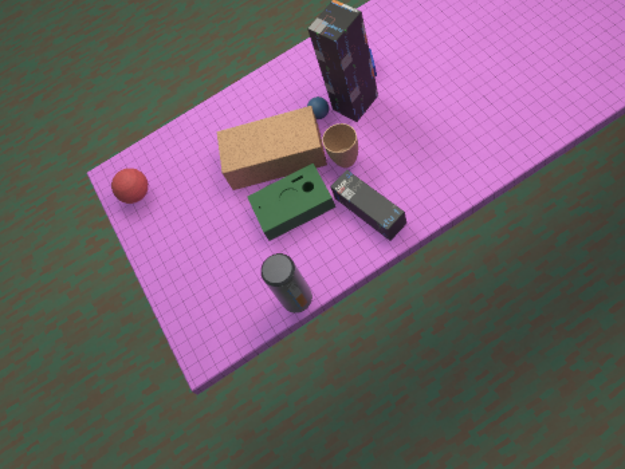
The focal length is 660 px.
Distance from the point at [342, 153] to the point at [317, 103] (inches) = 5.6
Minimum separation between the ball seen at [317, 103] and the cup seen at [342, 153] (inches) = 2.7
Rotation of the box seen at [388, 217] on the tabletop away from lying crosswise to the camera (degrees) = 44
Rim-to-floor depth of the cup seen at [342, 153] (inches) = 2.6
